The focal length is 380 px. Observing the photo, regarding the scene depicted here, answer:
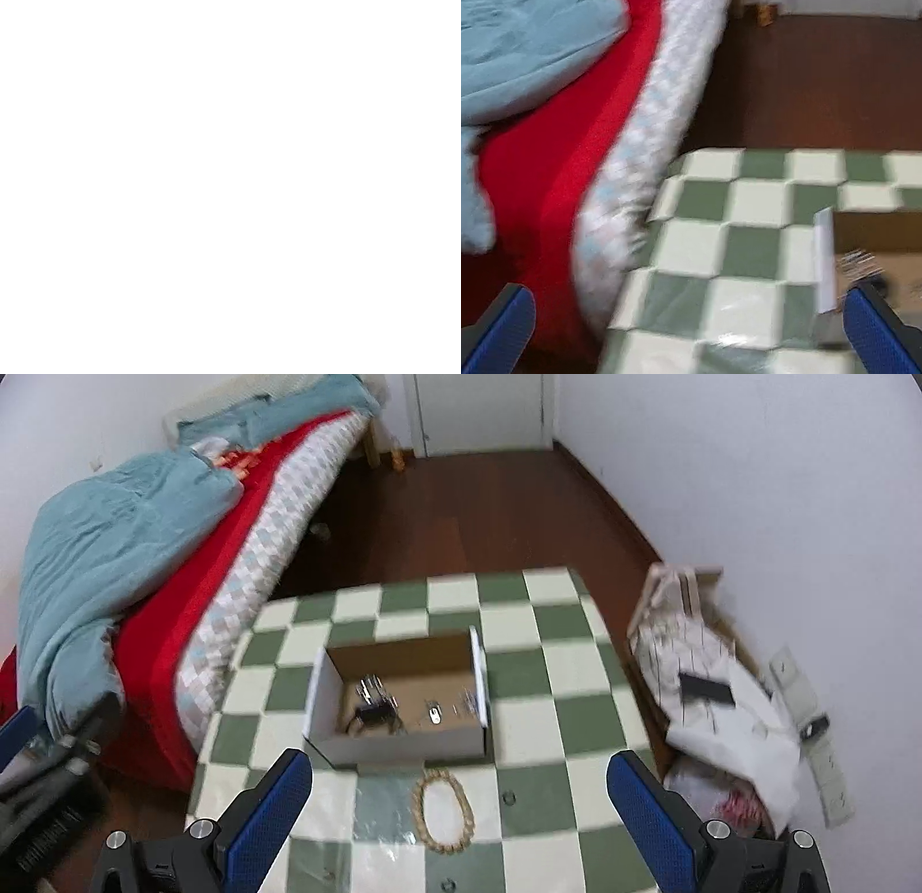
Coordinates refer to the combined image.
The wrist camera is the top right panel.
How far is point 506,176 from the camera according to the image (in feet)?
1.70

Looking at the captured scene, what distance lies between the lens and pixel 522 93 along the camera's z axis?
620 mm

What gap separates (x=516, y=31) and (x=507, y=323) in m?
0.82

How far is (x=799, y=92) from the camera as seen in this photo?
1.46 m

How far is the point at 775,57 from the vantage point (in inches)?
67.70

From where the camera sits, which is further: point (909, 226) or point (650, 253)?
point (650, 253)

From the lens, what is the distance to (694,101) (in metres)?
0.78

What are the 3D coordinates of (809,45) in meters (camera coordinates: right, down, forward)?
(0.612, -0.728, 1.787)

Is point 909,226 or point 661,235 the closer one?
point 909,226

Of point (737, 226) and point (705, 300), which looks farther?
point (737, 226)

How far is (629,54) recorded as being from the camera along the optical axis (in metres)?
0.79

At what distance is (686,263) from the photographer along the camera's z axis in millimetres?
436

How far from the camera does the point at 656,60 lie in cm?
79.8

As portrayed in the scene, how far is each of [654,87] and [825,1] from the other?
6.042 ft

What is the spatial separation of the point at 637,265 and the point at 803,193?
23.3 cm

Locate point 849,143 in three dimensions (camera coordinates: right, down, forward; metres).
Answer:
(0.536, -0.146, 1.195)

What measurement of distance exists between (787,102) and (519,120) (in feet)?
3.53
